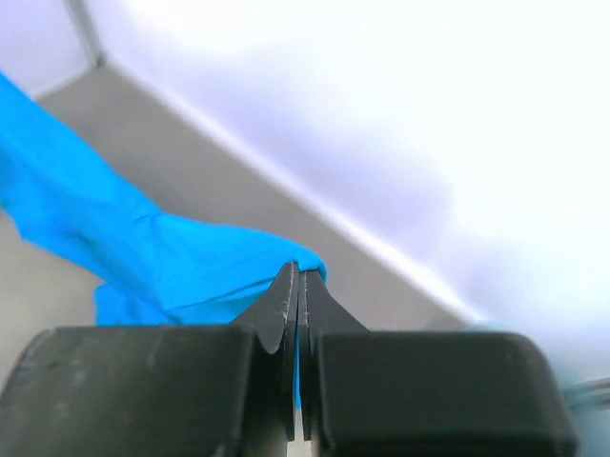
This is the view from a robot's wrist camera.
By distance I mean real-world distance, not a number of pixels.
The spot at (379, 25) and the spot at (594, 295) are 41.8 cm apart.
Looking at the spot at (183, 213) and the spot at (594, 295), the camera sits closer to the spot at (594, 295).
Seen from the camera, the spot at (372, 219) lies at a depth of 65.2 cm.
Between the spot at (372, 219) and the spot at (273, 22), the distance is 34.3 cm.
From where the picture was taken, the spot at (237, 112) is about 69.8 cm away.
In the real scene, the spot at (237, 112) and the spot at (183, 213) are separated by 21.4 cm, point to point.
